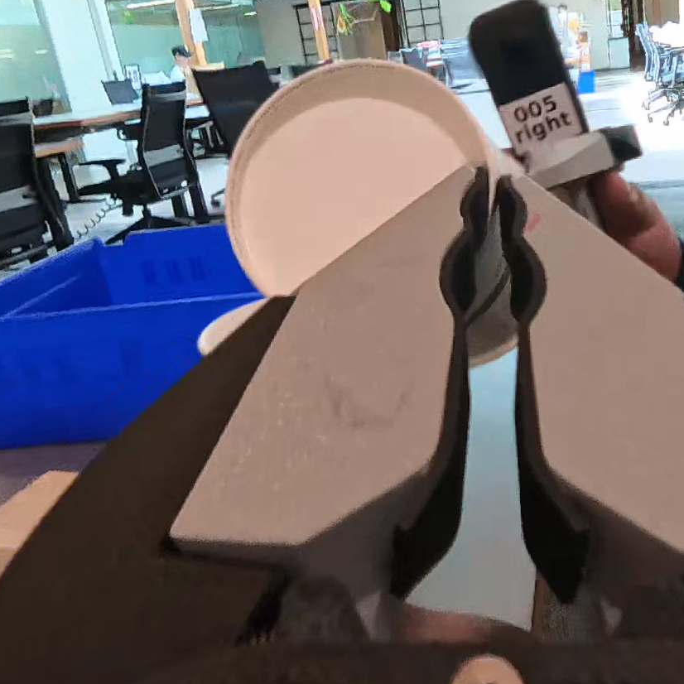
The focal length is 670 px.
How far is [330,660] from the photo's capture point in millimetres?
58

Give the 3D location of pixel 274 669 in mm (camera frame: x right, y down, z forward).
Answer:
(-4, 24, 59)

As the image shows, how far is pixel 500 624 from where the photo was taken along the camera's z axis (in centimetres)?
29.7

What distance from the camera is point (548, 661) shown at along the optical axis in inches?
2.12

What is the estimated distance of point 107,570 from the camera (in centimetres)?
7.3

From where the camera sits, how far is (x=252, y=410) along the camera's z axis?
3.33 inches

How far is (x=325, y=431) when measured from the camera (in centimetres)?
8.1

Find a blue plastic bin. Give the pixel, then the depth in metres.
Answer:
(88, 336), 0.487 metres

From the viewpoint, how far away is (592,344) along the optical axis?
0.083m

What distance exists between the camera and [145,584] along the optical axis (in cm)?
7.1
